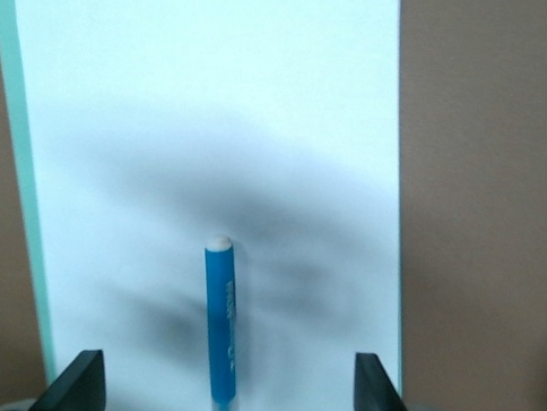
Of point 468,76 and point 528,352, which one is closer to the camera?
point 468,76

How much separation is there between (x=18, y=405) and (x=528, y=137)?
34.5 cm

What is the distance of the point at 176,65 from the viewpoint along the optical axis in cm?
24.3

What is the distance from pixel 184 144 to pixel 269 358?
0.139 meters

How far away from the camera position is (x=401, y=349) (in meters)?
0.268

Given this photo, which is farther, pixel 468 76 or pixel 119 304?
pixel 119 304

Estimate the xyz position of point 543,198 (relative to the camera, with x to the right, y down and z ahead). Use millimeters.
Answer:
(155, -4, 254)

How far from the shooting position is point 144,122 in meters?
0.247

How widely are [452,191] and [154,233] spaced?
175mm

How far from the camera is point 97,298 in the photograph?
26.3cm

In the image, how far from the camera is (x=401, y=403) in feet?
0.390

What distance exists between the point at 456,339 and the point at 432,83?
15.2 cm

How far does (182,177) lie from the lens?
25.2 centimetres

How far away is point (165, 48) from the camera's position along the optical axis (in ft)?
0.792

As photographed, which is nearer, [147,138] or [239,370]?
[147,138]

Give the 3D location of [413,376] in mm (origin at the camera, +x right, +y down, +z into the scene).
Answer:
(86, 106, 271)

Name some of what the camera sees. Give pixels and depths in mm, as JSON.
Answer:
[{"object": "blue marker", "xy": [220, 322], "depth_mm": 250}]

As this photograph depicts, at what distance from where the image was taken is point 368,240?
0.257m
